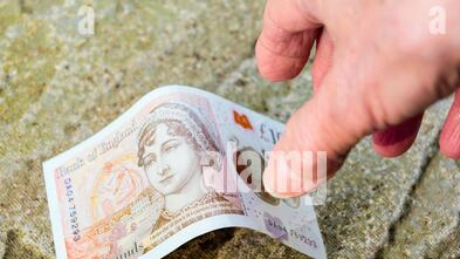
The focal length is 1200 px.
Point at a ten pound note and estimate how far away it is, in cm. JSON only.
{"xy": [165, 189], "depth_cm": 51.7}
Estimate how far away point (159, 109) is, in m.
0.540
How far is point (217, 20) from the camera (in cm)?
62.7
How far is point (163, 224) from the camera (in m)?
0.508
